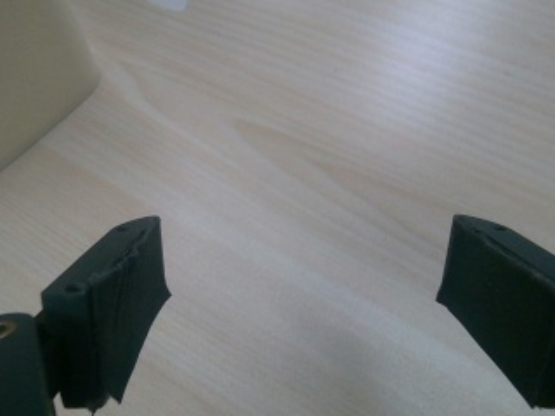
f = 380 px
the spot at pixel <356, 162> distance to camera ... 0.19 m
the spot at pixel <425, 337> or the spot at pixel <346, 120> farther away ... the spot at pixel <346, 120>
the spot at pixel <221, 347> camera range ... 0.15 m
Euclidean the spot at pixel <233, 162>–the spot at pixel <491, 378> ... 0.15 m
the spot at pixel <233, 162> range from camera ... 0.19 m
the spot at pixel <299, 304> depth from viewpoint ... 0.16 m
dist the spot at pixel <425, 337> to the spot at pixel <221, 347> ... 0.08 m
